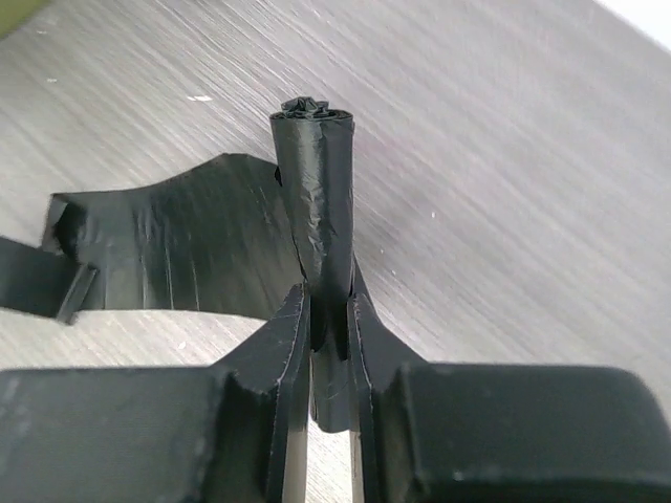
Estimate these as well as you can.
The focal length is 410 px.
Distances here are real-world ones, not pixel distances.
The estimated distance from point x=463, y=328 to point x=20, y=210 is 17.4 in.
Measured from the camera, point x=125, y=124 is 16.0 in away.
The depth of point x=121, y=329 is 15.1 in.
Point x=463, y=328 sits 14.3 in from the camera.
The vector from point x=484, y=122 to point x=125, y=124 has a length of 13.8 in.
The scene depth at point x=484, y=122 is 15.1 in.
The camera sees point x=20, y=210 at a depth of 15.9 in.
